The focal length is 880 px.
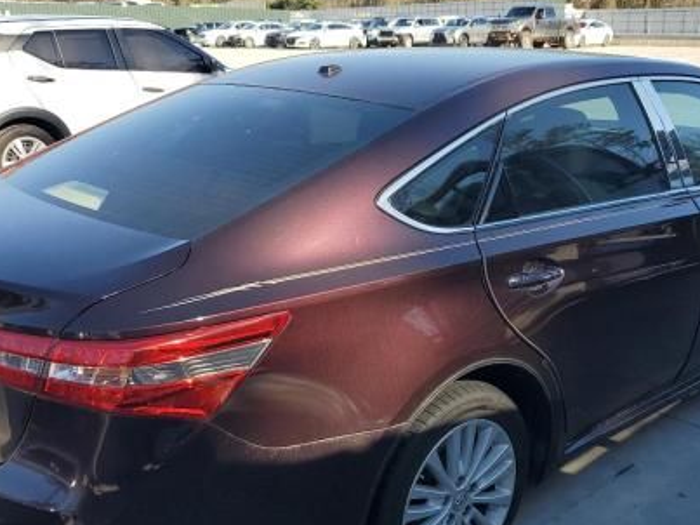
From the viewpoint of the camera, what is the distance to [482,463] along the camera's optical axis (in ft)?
9.08

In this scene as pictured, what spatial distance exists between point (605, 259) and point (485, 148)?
0.61 metres

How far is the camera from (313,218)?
236 cm

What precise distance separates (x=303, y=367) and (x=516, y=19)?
40.2 m

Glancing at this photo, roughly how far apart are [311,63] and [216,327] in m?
1.76

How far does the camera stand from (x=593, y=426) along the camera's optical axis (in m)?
3.20

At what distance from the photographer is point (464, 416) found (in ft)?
8.53

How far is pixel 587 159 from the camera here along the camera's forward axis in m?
3.15

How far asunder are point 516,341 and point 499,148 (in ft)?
2.05

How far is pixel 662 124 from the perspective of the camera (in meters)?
3.45

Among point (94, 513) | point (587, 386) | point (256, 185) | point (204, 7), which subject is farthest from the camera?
point (204, 7)

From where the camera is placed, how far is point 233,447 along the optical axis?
2.12m

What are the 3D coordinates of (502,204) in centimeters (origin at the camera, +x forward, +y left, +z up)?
(278, -48, 18)

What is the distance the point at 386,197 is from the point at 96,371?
95 centimetres

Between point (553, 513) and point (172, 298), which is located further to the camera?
point (553, 513)

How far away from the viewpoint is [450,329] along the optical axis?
98.3 inches

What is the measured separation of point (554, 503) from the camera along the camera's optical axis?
3304 mm

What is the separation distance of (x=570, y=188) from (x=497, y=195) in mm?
390

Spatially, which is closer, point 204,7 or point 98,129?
point 98,129

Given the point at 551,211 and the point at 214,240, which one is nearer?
the point at 214,240

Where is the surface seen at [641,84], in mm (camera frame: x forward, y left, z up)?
(3440, -1141, 694)

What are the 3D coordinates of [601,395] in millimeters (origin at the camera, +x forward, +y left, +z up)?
(3153, -916, -483)

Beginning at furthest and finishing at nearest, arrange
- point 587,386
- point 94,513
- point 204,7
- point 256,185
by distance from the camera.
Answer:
point 204,7, point 587,386, point 256,185, point 94,513
